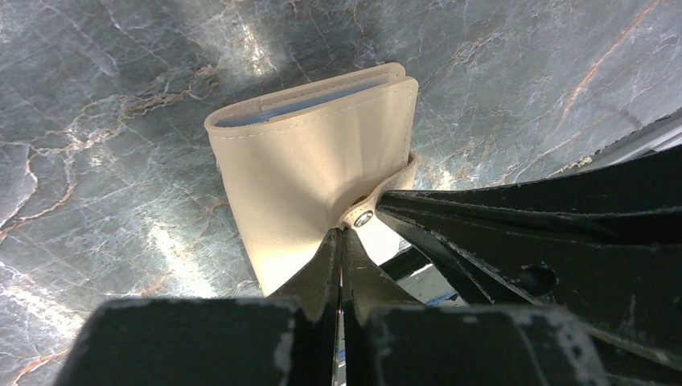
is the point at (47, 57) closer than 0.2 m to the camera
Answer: Yes
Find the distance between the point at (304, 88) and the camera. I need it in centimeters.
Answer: 12.0 cm
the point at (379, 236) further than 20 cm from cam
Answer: No
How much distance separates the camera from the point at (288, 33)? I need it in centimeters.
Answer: 10.9 cm
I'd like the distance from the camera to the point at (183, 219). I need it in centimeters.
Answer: 13.2 cm
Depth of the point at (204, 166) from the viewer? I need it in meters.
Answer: 0.123 m
